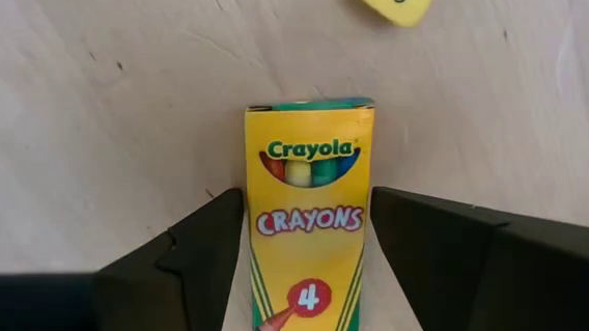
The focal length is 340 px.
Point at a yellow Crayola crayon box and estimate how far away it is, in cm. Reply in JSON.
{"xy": [308, 137], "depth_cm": 9.2}
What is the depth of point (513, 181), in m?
0.12
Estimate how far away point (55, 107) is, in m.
0.09
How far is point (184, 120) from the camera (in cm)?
9.8
